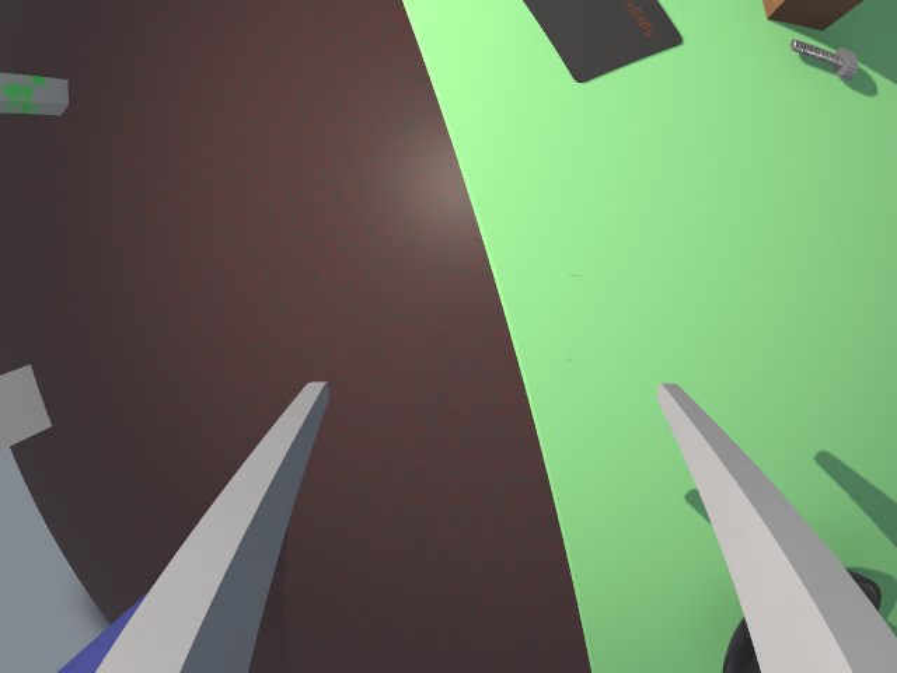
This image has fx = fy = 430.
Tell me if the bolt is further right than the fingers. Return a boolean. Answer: True
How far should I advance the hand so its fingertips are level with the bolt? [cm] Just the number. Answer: 6.6
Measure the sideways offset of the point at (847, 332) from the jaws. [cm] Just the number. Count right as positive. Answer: 17.2
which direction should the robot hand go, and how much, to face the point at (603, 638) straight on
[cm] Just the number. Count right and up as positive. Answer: (8.6, -20.9)
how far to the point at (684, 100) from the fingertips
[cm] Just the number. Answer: 14.4
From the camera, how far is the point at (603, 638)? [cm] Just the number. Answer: 21.7
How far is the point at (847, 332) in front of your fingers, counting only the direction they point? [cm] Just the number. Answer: 4.2
